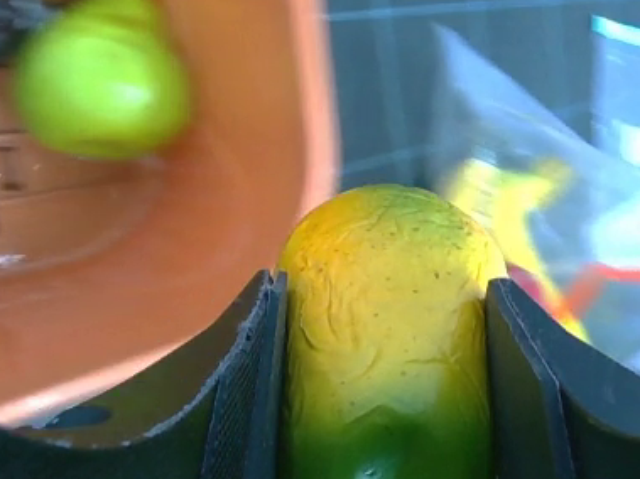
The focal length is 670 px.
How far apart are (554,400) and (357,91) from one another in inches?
16.72

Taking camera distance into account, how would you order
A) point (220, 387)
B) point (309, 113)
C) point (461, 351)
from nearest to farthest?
point (220, 387) < point (461, 351) < point (309, 113)

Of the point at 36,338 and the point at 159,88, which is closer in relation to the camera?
the point at 36,338

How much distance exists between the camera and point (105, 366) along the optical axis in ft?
0.798

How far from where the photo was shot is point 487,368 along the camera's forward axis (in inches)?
4.82

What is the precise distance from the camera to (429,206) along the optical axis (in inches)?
5.56

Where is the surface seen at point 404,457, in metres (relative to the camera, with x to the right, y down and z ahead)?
(0.014, 0.037, 0.113)

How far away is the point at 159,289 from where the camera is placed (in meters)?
0.298

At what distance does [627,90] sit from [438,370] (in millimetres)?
667

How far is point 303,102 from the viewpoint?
0.882 feet

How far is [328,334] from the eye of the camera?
121 millimetres

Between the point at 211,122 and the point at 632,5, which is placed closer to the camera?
the point at 211,122

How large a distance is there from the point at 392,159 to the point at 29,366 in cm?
32.1

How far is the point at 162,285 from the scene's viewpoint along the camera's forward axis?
0.301 meters

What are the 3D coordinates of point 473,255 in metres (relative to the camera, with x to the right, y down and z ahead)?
(0.031, 0.003, 0.133)

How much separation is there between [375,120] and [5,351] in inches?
12.12

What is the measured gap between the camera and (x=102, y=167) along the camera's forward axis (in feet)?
1.204

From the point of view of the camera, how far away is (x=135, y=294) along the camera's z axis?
0.988 ft

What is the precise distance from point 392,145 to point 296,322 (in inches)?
15.52

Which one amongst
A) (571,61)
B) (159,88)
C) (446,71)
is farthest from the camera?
(571,61)

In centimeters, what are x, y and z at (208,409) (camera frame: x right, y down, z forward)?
(-1.2, 1.9, 7.8)

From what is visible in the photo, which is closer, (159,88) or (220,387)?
(220,387)

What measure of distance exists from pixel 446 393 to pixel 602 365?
3.4cm
